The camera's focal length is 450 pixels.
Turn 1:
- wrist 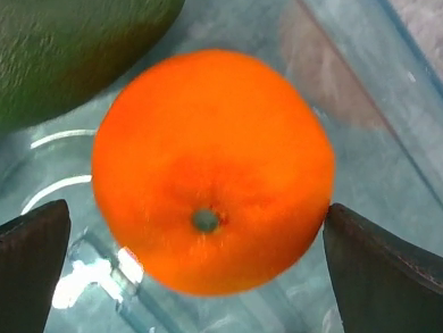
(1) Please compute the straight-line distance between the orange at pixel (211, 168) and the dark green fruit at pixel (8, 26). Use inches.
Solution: 2.7 inches.
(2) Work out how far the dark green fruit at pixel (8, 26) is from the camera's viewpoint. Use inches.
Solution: 4.7 inches.
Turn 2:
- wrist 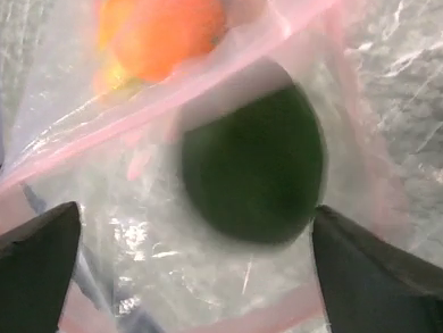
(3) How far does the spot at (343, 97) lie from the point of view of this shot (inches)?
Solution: 10.0 inches.
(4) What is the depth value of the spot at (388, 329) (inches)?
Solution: 3.4 inches.
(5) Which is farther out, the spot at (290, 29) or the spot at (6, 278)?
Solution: The spot at (290, 29).
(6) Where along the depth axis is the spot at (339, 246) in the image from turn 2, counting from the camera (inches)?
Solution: 4.7 inches.
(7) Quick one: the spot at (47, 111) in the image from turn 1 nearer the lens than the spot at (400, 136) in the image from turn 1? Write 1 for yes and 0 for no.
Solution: 1
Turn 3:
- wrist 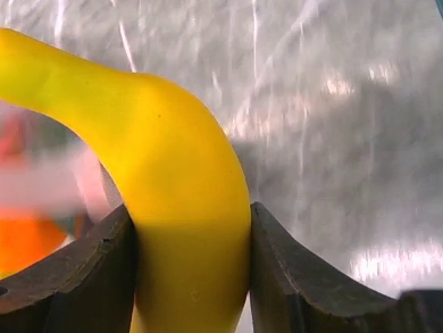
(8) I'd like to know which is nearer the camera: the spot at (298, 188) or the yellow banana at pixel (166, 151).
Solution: The yellow banana at pixel (166, 151).
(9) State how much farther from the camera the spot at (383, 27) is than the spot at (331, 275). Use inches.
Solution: 4.4 inches.
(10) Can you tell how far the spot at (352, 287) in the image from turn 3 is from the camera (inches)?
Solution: 3.2 inches.
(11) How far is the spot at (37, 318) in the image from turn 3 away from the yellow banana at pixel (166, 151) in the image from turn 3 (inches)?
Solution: 2.0 inches.
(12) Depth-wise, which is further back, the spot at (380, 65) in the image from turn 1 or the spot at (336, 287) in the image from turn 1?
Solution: The spot at (380, 65) in the image from turn 1.
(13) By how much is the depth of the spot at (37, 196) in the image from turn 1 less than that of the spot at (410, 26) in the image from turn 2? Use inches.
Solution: 1.3 inches.
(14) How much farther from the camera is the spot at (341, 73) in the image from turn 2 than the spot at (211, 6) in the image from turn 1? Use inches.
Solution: 3.3 inches.
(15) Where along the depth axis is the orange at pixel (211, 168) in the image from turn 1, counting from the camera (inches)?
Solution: 4.6 inches.
